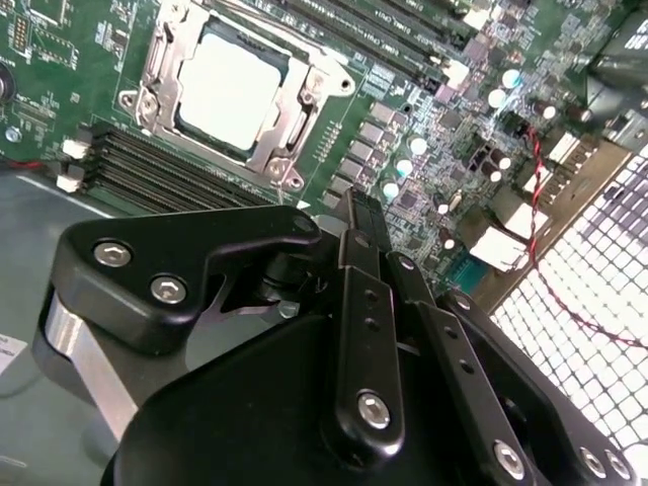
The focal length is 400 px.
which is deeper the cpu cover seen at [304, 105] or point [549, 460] The cpu cover seen at [304, 105].
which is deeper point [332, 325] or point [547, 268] Point [547, 268].
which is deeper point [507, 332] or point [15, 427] Point [507, 332].
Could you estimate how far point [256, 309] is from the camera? 11.0 cm.
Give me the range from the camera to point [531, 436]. 9.0 cm.
